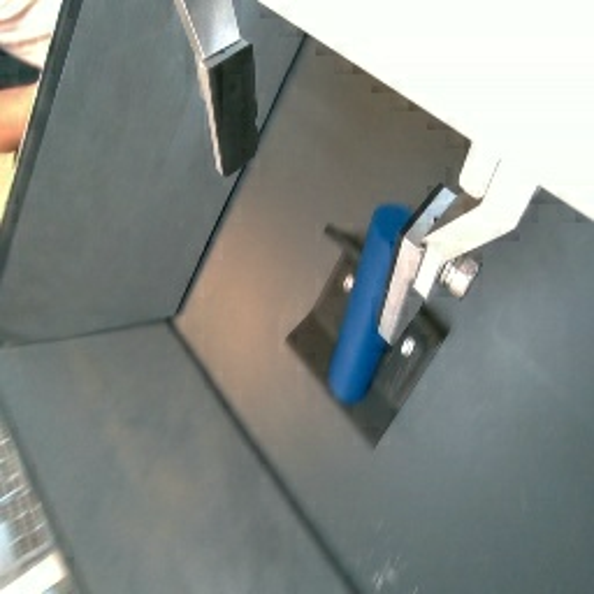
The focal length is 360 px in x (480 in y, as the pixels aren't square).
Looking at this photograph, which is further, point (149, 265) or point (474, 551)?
point (149, 265)

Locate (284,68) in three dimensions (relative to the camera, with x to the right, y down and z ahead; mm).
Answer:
(-7, -194, 408)

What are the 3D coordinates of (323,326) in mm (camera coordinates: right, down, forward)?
(36, 24, 392)

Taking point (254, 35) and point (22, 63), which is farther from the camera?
point (22, 63)

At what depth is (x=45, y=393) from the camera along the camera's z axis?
17.89 inches

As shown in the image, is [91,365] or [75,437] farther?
[91,365]

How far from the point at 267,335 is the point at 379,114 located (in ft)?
0.720

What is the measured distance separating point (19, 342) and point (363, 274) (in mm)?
472

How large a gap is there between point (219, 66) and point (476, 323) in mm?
289

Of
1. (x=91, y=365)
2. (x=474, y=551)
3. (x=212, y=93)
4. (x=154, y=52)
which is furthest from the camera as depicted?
(x=91, y=365)

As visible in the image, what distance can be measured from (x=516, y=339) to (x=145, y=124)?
1.356 feet

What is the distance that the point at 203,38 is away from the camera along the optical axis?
13.4 centimetres

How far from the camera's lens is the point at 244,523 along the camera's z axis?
402 millimetres

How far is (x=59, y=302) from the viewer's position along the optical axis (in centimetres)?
47.1

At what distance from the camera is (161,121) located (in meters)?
0.408

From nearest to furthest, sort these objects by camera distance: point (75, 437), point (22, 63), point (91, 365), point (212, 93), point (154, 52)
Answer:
point (212, 93)
point (154, 52)
point (75, 437)
point (91, 365)
point (22, 63)

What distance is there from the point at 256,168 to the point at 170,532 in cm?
32.6

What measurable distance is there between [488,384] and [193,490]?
322 millimetres

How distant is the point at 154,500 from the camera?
0.407 meters

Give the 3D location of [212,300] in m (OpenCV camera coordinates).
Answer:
(-0.101, 0.003, 0.471)

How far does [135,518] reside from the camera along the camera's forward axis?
39.8 cm

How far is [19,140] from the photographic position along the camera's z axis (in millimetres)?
731

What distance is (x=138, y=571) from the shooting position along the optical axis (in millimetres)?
377
